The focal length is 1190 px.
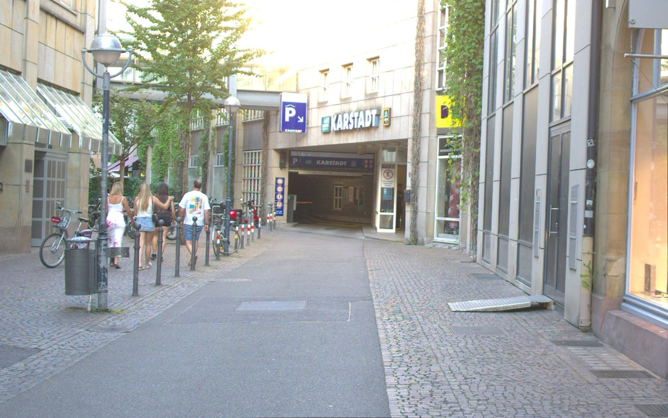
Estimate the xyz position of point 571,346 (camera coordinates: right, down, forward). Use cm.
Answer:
(242, 142, 1203)

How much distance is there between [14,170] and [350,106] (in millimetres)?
18824

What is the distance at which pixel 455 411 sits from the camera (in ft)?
27.3

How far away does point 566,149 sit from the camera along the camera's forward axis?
51.6 ft

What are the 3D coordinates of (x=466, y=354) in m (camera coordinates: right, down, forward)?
(1.28, 1.41, 11.27)

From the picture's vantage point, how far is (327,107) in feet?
148

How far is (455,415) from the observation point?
8.19 m

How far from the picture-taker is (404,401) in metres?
8.68

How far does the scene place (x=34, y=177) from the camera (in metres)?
25.8

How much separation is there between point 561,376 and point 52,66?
19625mm

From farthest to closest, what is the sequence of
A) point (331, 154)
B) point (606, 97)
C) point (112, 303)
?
1. point (331, 154)
2. point (112, 303)
3. point (606, 97)

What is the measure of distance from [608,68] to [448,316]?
142 inches

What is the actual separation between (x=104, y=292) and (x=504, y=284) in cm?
727

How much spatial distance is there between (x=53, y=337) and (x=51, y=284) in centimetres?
595

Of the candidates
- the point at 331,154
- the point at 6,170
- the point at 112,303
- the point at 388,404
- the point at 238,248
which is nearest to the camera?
the point at 388,404

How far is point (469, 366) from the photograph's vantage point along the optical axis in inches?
411

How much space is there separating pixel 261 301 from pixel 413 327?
12.1 feet

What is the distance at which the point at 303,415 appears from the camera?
8090 mm

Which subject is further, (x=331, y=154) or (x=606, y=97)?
(x=331, y=154)

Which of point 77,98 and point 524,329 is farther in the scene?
point 77,98

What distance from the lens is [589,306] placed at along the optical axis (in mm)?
13318

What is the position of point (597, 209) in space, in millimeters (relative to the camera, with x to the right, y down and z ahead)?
(2932, 56, 13153)

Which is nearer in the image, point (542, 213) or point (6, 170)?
point (542, 213)
